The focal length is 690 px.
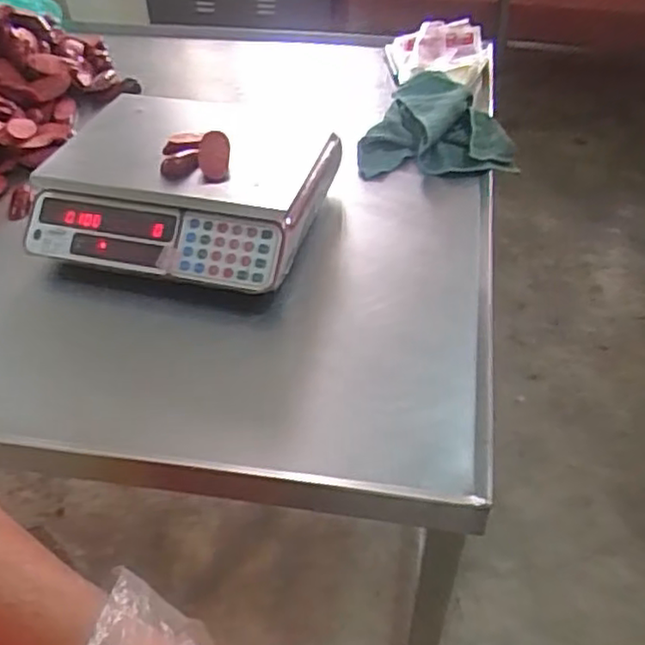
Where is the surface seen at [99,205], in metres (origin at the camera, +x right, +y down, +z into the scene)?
(-0.289, -0.152, 0.889)

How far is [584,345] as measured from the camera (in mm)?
1870

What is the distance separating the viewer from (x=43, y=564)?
358 millimetres

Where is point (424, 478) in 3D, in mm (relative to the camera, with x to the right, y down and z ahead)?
(99, 152, 669)

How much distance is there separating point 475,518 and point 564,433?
3.695 feet

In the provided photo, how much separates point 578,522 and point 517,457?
0.20m

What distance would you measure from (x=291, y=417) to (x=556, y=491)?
1.01 m

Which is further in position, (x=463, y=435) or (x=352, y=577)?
(x=352, y=577)

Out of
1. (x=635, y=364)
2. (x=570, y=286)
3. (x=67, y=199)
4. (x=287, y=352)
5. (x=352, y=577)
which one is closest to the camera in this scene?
(x=287, y=352)

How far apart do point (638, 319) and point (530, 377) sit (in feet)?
1.27

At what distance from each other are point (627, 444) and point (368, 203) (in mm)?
1008

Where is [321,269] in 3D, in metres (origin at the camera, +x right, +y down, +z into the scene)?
(-0.002, -0.070, 0.904)

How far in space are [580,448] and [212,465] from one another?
1.21 meters

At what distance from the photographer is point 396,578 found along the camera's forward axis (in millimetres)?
1409

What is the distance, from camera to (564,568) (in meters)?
1.43

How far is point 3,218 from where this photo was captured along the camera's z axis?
1057 mm

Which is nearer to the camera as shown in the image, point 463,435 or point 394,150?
point 463,435

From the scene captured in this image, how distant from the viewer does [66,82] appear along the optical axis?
1.30 m

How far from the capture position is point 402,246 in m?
0.94

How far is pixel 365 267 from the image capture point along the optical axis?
91.5 cm

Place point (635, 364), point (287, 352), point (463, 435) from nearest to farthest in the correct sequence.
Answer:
point (463, 435) → point (287, 352) → point (635, 364)

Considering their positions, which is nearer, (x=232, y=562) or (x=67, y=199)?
(x=67, y=199)

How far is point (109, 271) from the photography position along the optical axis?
2.910 feet
